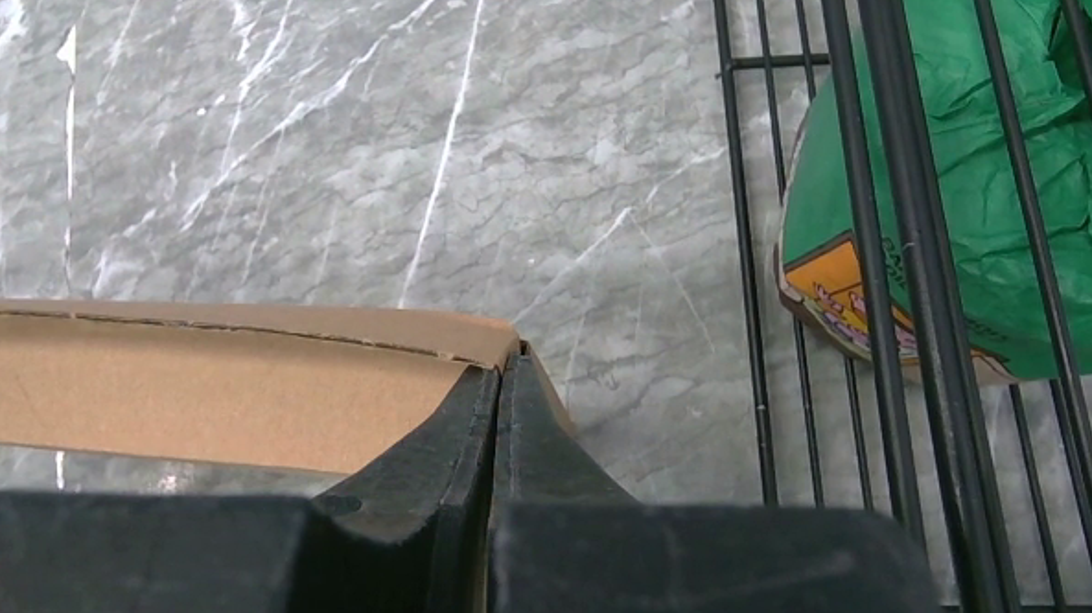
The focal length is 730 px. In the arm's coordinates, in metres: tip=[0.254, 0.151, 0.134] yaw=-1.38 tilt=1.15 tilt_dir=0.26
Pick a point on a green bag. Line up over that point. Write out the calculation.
Green bag: at (822, 289)
Spot straight below the gripper: (567, 427)
Error right in the image ≈ 0.086 m
Error up in the image ≈ 0.037 m
Image right, in the arm's axes = (cos(yaw), sin(yaw)) = (cos(-1.38), sin(-1.38)) = (0.190, -0.982)
Image up, in the arm's axes = (-sin(yaw), cos(yaw)) = (0.982, 0.190)
Move = error right × image right + error up × image up = 0.086 × (0.190, -0.982) + 0.037 × (0.982, 0.190) = (0.053, -0.077) m
Goal = tip + move = (0.254, 0.151) + (0.053, -0.077) = (0.307, 0.074) m
Distance to move = √(0.053² + (-0.077)²) = 0.093 m
Lined up before the move (within 0.02 m)? 0.093 ≥ 0.02, so no
